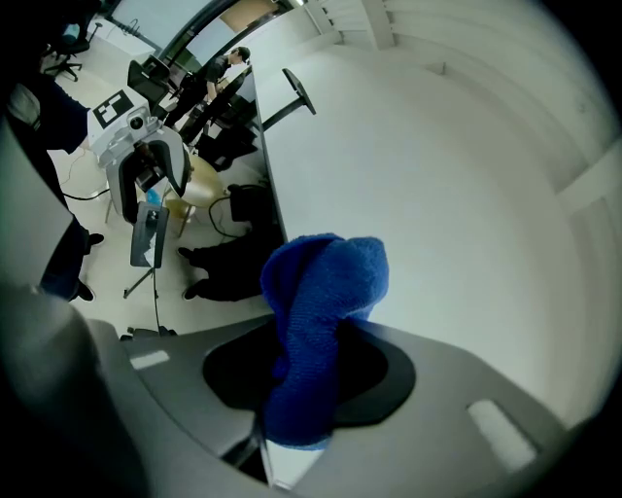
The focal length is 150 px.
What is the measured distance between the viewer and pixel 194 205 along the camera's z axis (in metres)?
0.98

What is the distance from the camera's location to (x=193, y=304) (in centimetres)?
125.4

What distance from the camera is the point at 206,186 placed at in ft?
3.71

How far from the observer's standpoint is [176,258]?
4.096ft

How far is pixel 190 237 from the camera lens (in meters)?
1.45

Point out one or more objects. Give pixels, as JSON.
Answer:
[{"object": "cloth", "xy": [326, 312]}]

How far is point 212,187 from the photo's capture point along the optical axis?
1.18m

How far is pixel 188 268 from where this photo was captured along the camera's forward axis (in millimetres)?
1343
